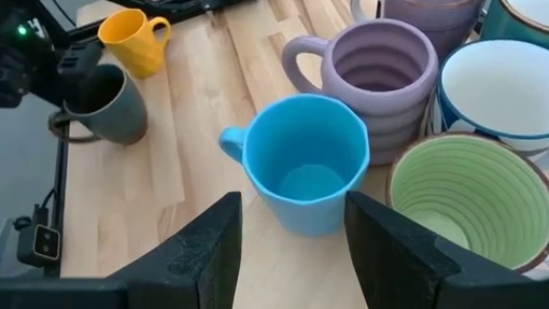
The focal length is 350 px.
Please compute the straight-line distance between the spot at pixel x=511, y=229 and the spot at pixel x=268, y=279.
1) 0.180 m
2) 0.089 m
1
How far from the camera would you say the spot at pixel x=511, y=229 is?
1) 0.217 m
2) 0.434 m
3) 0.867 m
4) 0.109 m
1
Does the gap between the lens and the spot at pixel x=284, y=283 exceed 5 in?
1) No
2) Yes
2
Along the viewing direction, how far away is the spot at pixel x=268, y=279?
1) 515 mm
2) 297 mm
2
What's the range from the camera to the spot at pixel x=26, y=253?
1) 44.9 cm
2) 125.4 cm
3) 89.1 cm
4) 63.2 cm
1
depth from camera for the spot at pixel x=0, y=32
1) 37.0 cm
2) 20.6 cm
1
